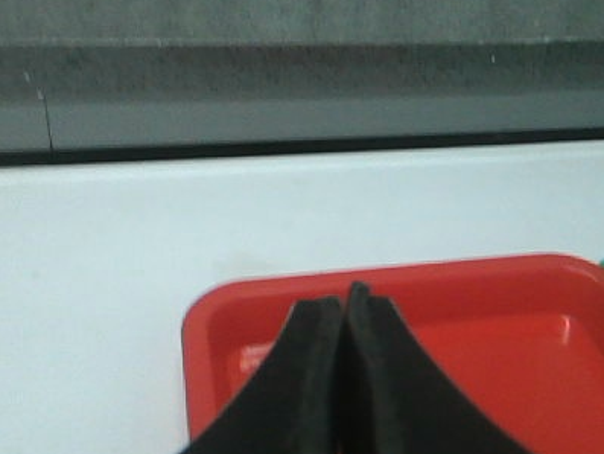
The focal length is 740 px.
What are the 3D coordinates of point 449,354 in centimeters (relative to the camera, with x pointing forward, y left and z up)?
(43.4, -8.5, -7.3)

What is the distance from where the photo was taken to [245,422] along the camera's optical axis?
82mm

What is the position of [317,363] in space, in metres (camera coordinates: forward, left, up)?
(0.097, -0.002, -0.017)

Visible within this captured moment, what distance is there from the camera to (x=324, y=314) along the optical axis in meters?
0.113

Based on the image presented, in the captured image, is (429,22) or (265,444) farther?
(429,22)

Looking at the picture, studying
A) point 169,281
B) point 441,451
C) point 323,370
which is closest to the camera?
point 441,451

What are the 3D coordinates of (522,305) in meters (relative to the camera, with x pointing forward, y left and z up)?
(0.457, -0.136, -0.048)

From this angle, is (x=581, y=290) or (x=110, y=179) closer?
(x=581, y=290)

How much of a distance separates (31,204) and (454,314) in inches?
11.66

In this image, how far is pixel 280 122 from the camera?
59.0 centimetres

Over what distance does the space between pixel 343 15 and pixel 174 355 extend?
29.9 cm

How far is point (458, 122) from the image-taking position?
619 mm

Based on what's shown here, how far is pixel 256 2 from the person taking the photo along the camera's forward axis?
0.588 m

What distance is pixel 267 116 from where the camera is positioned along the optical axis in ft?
1.919

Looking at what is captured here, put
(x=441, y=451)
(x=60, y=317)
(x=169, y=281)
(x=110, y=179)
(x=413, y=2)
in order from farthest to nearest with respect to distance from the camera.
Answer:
1. (x=413, y=2)
2. (x=110, y=179)
3. (x=169, y=281)
4. (x=60, y=317)
5. (x=441, y=451)

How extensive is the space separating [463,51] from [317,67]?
0.114 metres

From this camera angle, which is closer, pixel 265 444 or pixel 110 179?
pixel 265 444

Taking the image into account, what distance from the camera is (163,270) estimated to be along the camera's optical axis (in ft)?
1.578

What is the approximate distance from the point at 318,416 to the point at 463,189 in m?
0.504

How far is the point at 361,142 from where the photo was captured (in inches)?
24.25

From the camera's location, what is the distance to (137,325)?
1.453 feet

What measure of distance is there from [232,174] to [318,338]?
0.474 m

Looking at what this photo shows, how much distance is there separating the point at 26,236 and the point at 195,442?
1.496ft
